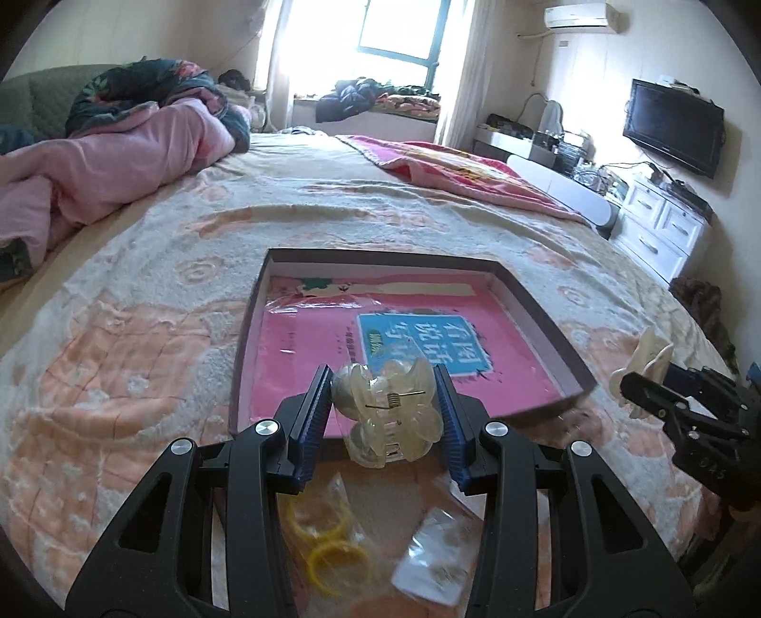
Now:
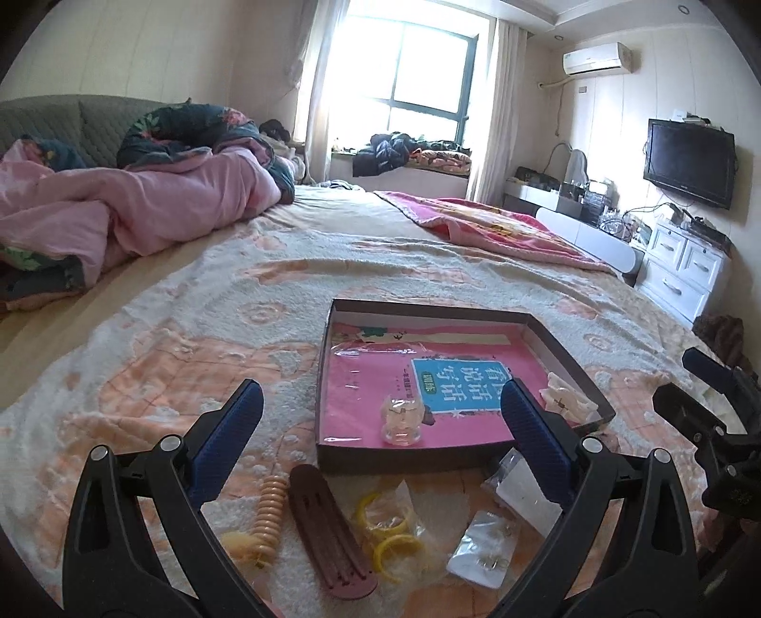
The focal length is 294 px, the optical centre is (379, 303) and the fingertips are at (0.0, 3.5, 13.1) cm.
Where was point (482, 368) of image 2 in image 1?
[441, 324]
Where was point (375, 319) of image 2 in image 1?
[319, 269]
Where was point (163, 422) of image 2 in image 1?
[92, 409]
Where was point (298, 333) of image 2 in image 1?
[233, 290]
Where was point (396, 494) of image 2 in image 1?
[329, 491]
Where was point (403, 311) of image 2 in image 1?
[351, 259]
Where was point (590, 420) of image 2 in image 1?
[568, 390]
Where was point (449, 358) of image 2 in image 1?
[402, 312]
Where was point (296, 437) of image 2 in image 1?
[220, 417]
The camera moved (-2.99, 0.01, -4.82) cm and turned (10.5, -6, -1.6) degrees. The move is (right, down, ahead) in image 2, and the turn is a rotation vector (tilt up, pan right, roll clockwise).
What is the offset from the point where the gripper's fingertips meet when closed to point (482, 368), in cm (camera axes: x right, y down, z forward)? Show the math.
In image 1: (441, 324)
Lens distortion: too large to triangulate
Depth by eye ≈ 33.4 cm
Right of the camera ≈ 12.4 cm
Down from the camera ≈ 7.9 cm
From the fingertips = (right, down, depth) - fingertips = (12.4, 7.9, 33.4) - (0.0, 3.5, 13.1) = (12.4, 4.4, 20.3) cm
Would closing now pinch that exact spot? no
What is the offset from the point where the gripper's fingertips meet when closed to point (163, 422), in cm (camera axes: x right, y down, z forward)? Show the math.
In image 1: (92, 409)
Lens distortion: too large to triangulate
Depth by eye ≈ 19.0 cm
Right of the camera ≈ -18.9 cm
Down from the camera ≈ 10.4 cm
From the fingertips = (right, down, depth) - fingertips = (-18.9, 10.4, 19.0) - (0.0, 3.5, 13.1) = (-18.9, 6.9, 5.9) cm
Would closing now pinch that exact spot? no
